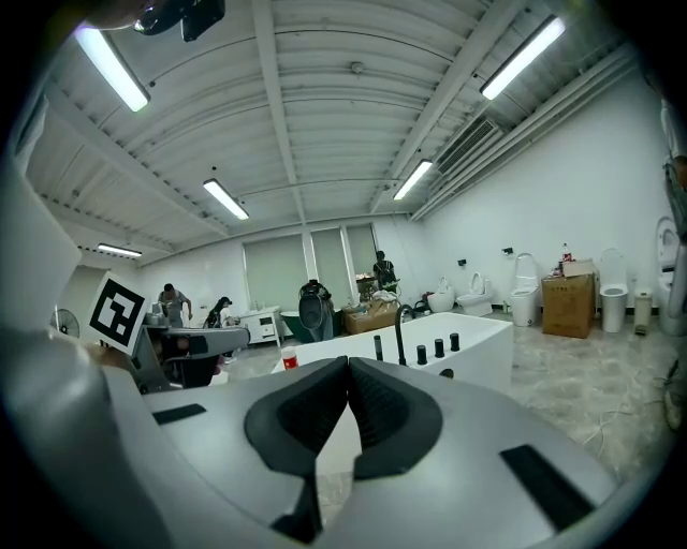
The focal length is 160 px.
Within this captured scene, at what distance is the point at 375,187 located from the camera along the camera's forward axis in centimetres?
436.5

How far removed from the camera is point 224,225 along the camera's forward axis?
448.3cm

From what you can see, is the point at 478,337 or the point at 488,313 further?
the point at 488,313

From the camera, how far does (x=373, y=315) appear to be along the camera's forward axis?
328.1 cm

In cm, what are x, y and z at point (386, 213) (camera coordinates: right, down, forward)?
(163.6, -222.1, 599.9)

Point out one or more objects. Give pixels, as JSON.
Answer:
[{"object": "white bathtub", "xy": [490, 345]}, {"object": "black faucet", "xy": [398, 330]}]

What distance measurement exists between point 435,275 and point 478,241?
2360mm

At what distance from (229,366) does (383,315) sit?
3.806 meters

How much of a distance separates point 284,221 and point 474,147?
5.554m

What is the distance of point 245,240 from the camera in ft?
16.913

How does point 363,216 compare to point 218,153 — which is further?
point 363,216

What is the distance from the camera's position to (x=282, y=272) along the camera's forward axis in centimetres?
530.3

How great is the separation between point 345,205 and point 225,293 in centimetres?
501.4

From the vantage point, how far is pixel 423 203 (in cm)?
541.5

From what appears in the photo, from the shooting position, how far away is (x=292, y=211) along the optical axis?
4859mm

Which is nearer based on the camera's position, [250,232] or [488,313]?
[488,313]

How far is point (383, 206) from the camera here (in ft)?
18.144

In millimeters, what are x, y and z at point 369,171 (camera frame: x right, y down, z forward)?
(624, -2487, 3641)
